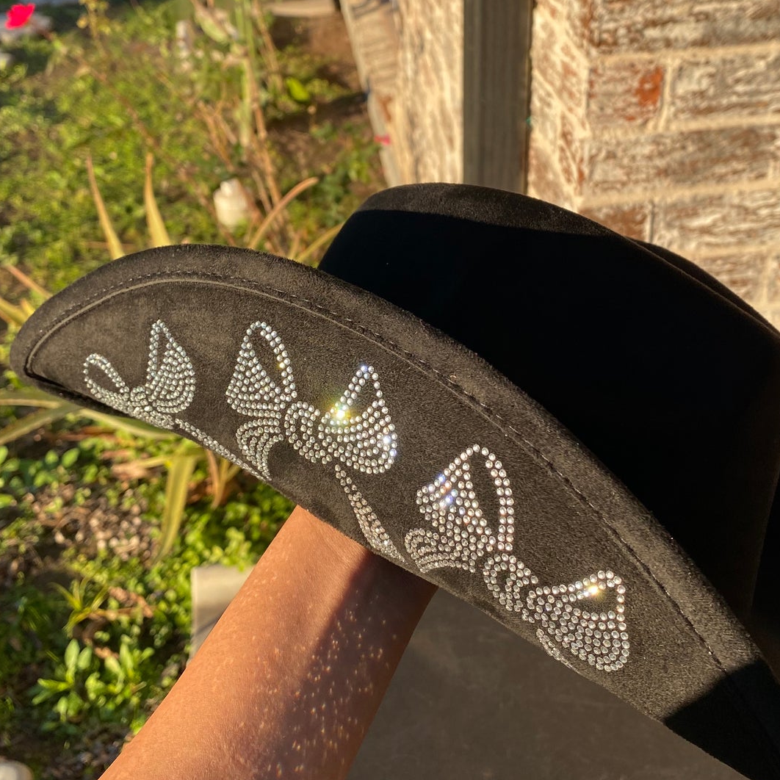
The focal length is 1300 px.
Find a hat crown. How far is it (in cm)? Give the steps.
Position in the image: (601, 349)
Edges: (385, 192), (775, 481)
Size in the image = sqrt((775 - 385)**2 + (481 - 192)**2) = 485 px
Physical size ~ 17.1 cm
Distance from the camera = focal length * physical size / size in the image = 1300 * 17.1 / 485 = 45.8 cm
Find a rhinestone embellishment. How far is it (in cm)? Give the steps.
Position in the image: (373, 453)
Edges: (89, 355), (628, 640)
Size in the image = sqrt((628 - 89)**2 + (640 - 355)**2) = 610 px
Physical size ~ 19.7 cm
Distance from the camera = focal length * physical size / size in the image = 1300 * 19.7 / 610 = 42.0 cm
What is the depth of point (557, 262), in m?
0.47
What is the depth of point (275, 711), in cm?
43.6
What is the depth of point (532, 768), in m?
0.54
